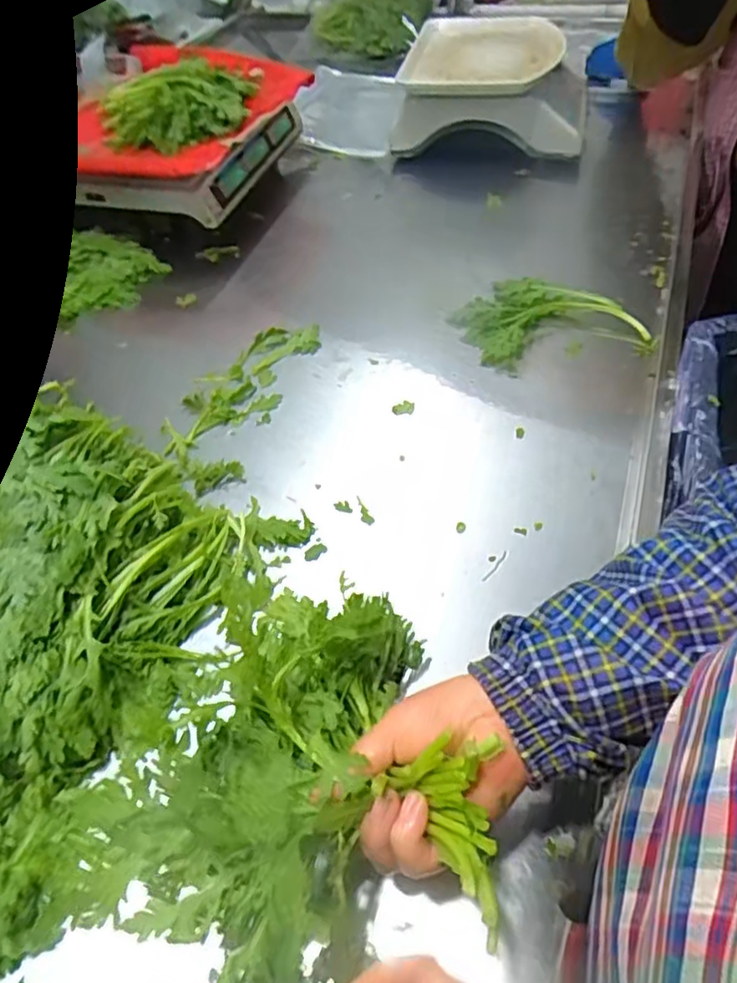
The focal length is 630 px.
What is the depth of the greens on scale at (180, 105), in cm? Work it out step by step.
Edges: (104, 131), (259, 78)
Physical size ~ 22.2 cm
Size in pixels = sqrt((259 - 104)**2 + (131 - 78)**2) = 164 px
Depth = focal length * physical size / size in pixels = 630 * 22.2 / 164 = 85.3 cm
